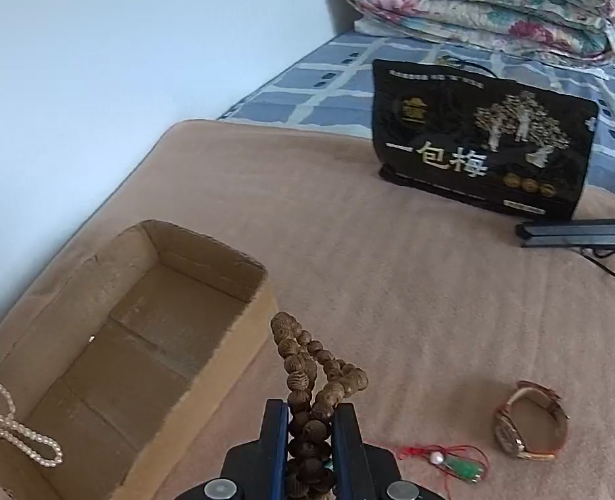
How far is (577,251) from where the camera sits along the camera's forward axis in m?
0.368

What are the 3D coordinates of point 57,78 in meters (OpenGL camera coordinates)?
(-0.309, 0.230, -0.410)

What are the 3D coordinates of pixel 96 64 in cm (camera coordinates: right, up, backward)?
(-28.0, 26.3, -45.7)

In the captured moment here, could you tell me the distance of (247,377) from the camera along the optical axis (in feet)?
1.020

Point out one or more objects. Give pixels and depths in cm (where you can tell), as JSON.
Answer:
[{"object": "wooden bead necklace", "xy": [310, 481]}, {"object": "watch", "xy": [531, 422], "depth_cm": 25.1}, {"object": "red-corded green charm", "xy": [458, 465], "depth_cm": 23.8}]

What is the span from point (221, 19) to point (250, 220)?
0.451m

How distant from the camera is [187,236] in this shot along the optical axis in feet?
1.156

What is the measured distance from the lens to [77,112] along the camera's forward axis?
45.4cm

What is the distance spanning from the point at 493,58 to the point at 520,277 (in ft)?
2.420

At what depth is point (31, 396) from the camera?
11.60 inches

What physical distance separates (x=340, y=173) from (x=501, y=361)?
11.64 inches

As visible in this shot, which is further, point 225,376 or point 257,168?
point 257,168

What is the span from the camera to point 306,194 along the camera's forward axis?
47.1cm

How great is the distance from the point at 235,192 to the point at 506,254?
31.8 cm

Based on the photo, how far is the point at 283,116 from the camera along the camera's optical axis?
65.8cm

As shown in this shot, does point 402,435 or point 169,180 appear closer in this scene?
point 402,435

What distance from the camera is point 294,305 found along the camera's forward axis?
35.8 centimetres

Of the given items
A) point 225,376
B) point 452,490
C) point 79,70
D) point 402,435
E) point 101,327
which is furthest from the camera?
point 79,70
